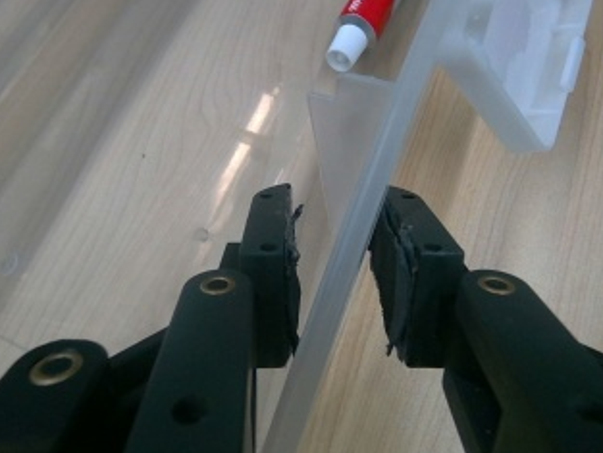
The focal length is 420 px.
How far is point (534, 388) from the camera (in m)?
0.053
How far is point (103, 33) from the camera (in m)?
0.230
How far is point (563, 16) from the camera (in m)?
0.135
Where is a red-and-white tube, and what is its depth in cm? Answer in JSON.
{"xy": [368, 29], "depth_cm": 18.8}
